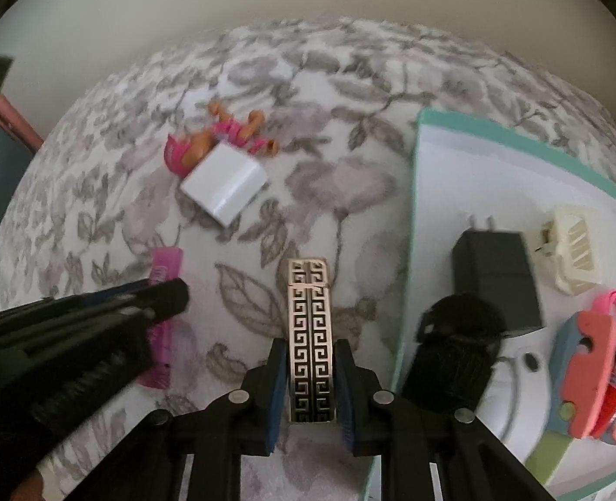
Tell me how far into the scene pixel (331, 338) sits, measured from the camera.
Maybe 0.112 m.

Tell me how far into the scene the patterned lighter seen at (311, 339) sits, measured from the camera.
Maybe 0.111 m.

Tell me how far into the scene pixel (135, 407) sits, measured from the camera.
Maybe 0.126 m.

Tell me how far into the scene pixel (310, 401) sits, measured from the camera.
Maybe 0.099 m.

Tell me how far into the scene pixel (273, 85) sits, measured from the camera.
Maybe 0.220 m.

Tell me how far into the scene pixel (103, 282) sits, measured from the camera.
Maybe 0.168 m.

